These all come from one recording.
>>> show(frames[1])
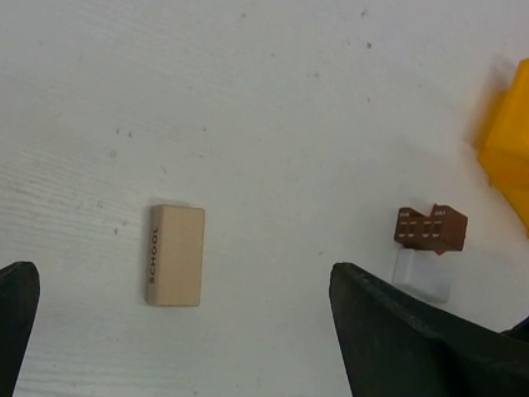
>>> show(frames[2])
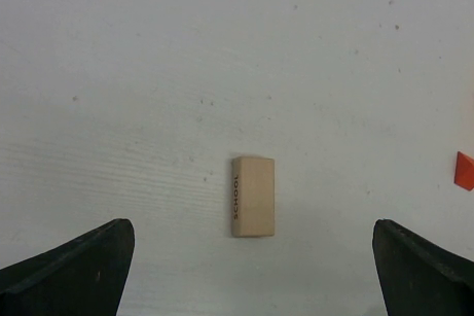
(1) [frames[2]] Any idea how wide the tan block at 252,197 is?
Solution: roughly 3.3 cm
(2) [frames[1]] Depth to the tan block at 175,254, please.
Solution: roughly 28.9 cm
